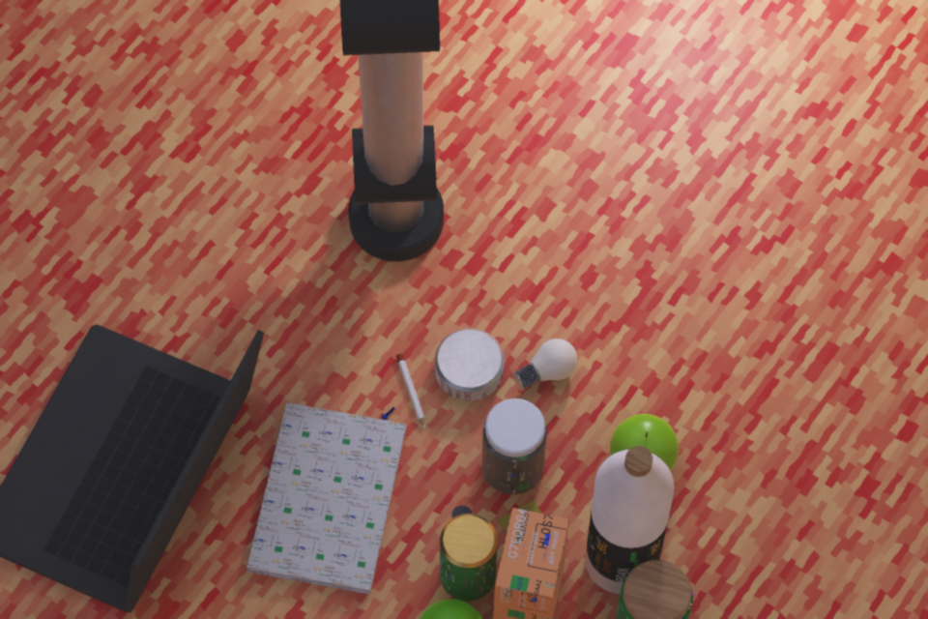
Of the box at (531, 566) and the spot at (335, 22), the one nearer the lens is the box at (531, 566).
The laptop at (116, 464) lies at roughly 3.18 m from the camera.
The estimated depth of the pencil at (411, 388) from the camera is 3.23 m.
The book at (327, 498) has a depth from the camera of 3.16 m.
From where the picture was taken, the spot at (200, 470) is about 3.10 m away.
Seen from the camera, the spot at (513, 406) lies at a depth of 3.09 m.
